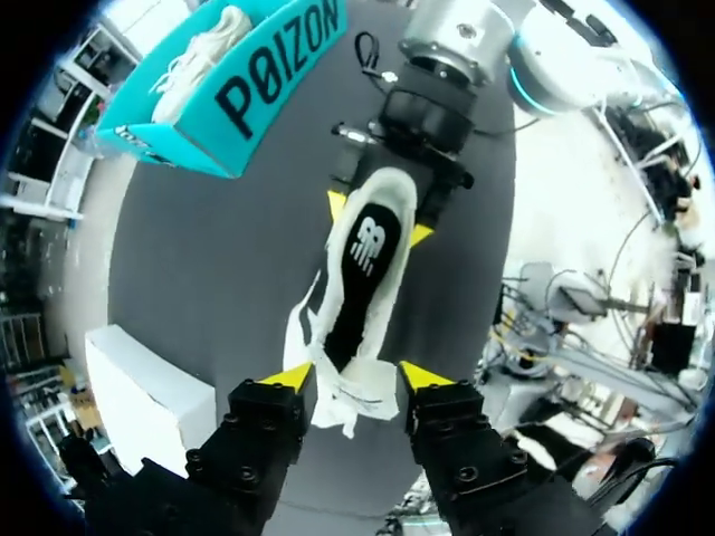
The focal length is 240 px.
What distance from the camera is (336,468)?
29.3 cm

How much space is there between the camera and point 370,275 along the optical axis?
254mm

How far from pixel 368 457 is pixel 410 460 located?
0.074 metres

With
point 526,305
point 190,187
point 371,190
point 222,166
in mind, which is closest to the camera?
point 371,190

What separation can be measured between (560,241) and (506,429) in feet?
4.115

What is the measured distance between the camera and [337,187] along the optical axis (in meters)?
0.223

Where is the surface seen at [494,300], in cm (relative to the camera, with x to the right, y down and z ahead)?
(19.3, 3.8, 29.8)

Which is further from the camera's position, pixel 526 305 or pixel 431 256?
pixel 526 305

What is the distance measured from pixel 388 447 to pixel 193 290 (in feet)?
1.244

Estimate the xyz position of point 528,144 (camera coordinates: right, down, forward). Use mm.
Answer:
(1122, -864, 1083)

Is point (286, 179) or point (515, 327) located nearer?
point (286, 179)

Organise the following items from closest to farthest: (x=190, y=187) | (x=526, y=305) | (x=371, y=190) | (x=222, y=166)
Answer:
1. (x=371, y=190)
2. (x=222, y=166)
3. (x=190, y=187)
4. (x=526, y=305)

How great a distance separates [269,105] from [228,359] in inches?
14.58

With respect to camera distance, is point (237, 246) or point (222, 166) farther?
point (237, 246)

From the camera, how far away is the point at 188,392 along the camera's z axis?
244mm

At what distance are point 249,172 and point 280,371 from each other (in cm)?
28.1

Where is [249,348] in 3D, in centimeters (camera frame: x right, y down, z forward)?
(-15.1, 10.2, 28.8)

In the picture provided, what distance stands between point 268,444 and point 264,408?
0.017 m

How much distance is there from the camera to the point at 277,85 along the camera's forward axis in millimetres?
240

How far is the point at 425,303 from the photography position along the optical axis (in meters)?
0.294

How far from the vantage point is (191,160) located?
225 millimetres

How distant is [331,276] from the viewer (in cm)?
20.5

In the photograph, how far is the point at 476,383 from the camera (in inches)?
36.22
